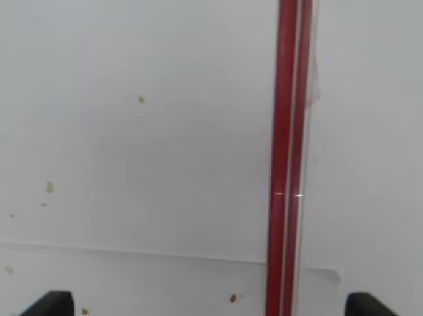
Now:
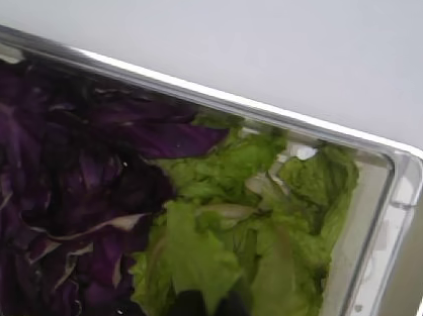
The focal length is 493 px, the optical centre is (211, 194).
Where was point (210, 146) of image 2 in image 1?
out of view
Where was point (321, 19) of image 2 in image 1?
out of view
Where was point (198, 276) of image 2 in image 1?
moved
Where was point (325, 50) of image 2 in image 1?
out of view
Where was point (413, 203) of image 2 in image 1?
out of view
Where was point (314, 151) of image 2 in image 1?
out of view
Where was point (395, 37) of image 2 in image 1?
out of view
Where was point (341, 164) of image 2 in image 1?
out of view
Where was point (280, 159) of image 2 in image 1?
out of view
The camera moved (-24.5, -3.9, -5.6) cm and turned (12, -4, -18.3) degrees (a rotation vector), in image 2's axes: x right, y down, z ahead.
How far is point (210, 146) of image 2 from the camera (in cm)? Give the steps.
Same point in image 1: out of view, so can't triangulate
Depth by eye ≈ 23.1 cm
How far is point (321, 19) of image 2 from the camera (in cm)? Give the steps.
Same point in image 1: out of view, so can't triangulate
Depth by eye ≈ 23.2 cm
